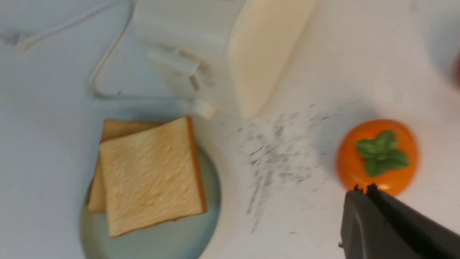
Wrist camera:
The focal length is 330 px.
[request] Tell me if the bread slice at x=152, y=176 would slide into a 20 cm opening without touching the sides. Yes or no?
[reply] yes
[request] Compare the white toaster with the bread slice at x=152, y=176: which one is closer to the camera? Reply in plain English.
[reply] That would be the white toaster.
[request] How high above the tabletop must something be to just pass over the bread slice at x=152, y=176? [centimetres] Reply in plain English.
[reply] It reaches 7.1 cm.
